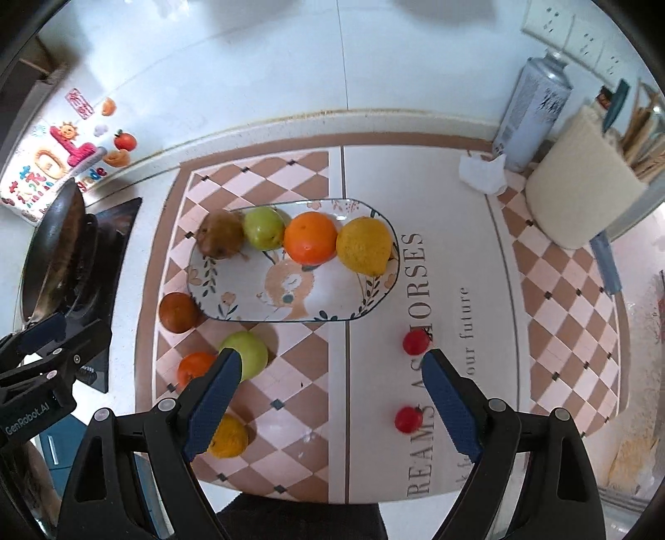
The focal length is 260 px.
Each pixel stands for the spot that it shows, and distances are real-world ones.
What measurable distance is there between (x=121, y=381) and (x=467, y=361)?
0.53 metres

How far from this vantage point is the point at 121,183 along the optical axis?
43.7 cm

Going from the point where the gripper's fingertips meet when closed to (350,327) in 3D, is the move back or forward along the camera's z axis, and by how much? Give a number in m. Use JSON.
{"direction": "forward", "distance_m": 0.172}

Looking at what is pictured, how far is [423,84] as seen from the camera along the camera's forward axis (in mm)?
295

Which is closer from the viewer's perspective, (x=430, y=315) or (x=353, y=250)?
(x=353, y=250)

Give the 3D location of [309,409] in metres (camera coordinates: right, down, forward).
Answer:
(-0.026, 0.150, 0.275)

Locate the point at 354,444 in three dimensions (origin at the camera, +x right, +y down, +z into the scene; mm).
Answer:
(28, 189, 257)

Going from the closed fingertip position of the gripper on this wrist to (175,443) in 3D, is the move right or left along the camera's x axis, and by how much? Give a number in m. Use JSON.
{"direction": "left", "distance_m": 0.045}

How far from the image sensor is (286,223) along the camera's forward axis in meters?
0.34

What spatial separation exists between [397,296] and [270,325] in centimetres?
16.0

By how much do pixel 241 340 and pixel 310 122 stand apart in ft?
1.18

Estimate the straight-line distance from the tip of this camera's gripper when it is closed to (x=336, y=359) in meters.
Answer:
0.17

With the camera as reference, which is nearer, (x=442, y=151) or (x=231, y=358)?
(x=231, y=358)

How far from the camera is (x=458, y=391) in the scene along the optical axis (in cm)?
7.7

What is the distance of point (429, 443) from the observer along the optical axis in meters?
0.25

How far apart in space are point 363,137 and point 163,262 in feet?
1.31

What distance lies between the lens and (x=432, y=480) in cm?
22.8

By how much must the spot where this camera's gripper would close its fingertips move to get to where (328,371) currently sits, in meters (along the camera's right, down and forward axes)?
(-0.003, 0.067, 0.158)

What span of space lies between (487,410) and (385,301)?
242mm

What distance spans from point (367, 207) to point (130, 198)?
0.53m

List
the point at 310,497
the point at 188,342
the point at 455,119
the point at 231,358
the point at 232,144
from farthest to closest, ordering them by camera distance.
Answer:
the point at 232,144 → the point at 455,119 → the point at 188,342 → the point at 310,497 → the point at 231,358

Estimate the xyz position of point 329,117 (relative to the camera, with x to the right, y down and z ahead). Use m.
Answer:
(-0.003, -0.275, 0.365)

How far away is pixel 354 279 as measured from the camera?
309 millimetres

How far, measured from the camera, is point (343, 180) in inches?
14.48

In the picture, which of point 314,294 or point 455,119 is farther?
point 455,119

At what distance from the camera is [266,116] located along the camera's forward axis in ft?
1.21

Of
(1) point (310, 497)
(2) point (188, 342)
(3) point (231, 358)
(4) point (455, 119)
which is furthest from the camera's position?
(4) point (455, 119)
